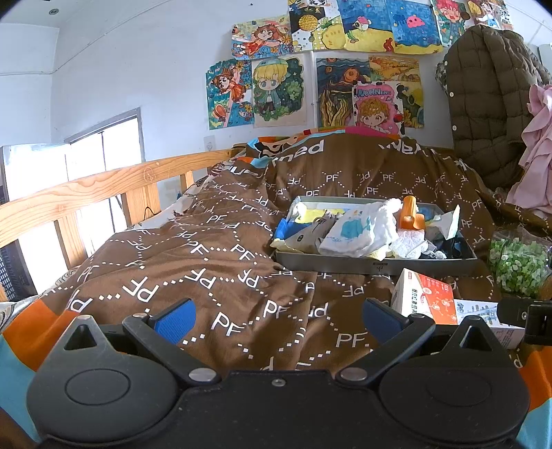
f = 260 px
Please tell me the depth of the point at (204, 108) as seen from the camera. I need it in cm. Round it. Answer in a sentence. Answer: Relative to the camera, the point at (204, 108) sits at a depth of 121 centimetres.
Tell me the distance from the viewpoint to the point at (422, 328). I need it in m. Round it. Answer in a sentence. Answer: The distance from the camera to the point at (422, 328) is 0.08 metres.
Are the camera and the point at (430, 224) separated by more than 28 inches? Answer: no
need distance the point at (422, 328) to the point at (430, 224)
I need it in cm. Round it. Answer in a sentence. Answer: The estimated distance from the point at (430, 224) to the point at (422, 328) is 43 centimetres.
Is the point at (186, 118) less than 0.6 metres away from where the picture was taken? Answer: no
